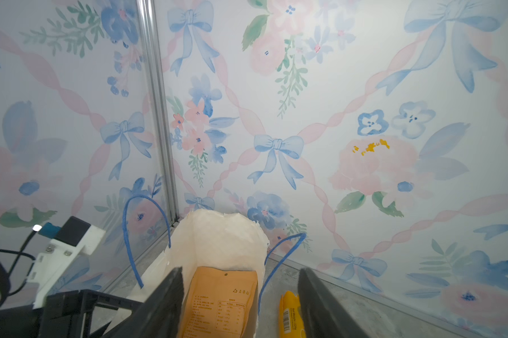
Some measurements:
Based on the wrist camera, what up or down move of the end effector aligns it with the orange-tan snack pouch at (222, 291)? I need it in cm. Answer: 34.8cm down
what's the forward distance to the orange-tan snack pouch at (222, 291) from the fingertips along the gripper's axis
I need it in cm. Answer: 21.6cm
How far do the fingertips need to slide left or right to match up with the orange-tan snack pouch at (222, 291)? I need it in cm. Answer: 5.2cm to the left
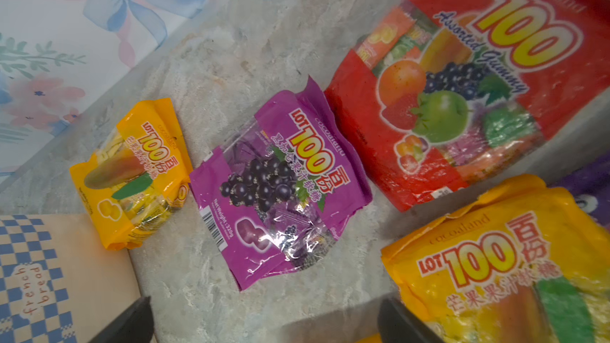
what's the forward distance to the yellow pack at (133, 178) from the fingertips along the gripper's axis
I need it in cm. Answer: 22.4cm
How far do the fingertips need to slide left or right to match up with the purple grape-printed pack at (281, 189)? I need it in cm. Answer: 0.9cm to the right
